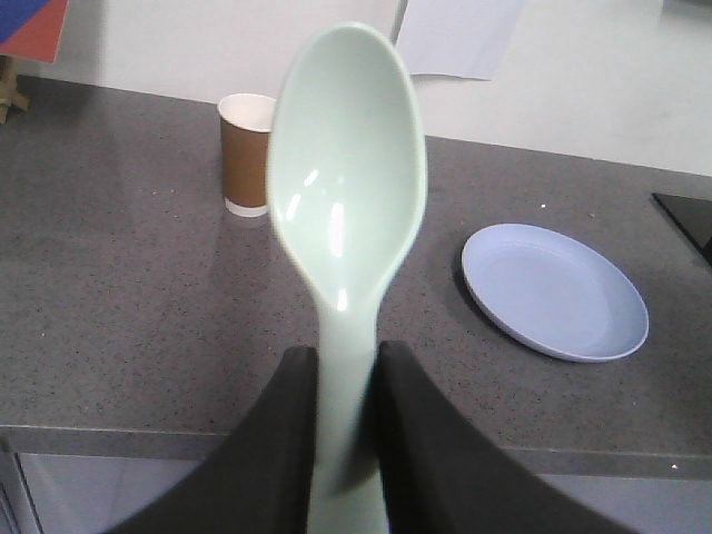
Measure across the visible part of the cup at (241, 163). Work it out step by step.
Actual span: about 14.6 cm
Edges: (237, 213), (247, 94)
Span in the image = sqrt((247 - 237)^2 + (213 - 94)^2) = 119 px
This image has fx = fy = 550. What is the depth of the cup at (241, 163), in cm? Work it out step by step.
Distance = focal length * actual span / span in the image = 550 * 14.6 / 119 = 67.5 cm
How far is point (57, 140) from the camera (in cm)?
74.4
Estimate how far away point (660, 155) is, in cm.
103.4
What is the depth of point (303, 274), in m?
0.124
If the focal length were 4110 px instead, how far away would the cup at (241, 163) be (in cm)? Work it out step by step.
Distance = focal length * actual span / span in the image = 4110 * 14.6 / 119 = 504.3 cm
